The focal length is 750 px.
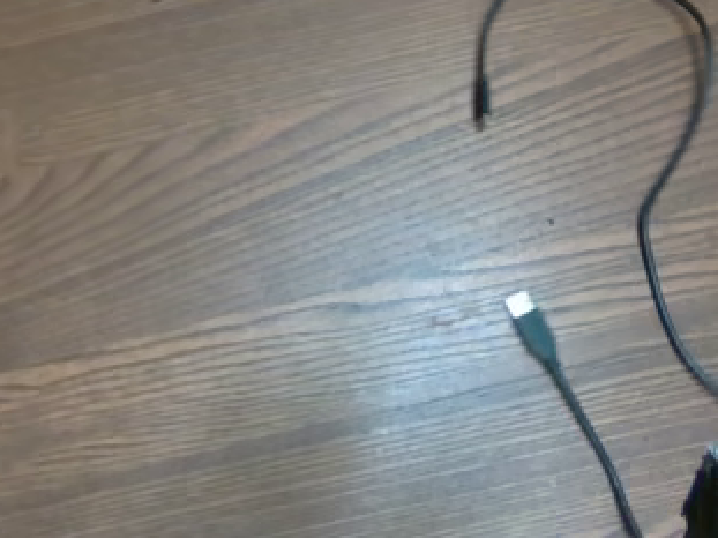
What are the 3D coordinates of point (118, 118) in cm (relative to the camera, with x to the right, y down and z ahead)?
(-15.4, -9.7, 47.4)

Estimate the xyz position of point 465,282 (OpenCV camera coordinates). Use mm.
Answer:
(63, 8, 453)

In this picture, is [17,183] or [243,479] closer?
[243,479]

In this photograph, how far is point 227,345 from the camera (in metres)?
0.45

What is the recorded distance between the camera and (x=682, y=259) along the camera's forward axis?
456 millimetres

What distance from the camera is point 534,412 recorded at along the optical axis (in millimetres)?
438

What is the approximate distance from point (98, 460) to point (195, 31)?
27.6 centimetres

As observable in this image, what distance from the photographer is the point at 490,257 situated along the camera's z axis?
1.496 feet

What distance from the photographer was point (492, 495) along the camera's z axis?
42.9 centimetres

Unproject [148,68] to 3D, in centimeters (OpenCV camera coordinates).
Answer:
(-13.8, -13.2, 48.1)

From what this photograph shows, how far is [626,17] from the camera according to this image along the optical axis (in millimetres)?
489

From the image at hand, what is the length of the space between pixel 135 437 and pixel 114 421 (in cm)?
1.6

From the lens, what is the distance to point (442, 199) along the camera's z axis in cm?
46.3

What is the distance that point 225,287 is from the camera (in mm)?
452

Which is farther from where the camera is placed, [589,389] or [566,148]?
[566,148]

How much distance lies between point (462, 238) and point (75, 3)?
0.30 metres

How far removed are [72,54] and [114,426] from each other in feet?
0.79

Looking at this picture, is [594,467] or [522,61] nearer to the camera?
[594,467]

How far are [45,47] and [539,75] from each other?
0.33 meters

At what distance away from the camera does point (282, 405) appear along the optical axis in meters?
0.44

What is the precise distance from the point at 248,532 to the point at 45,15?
14.02 inches
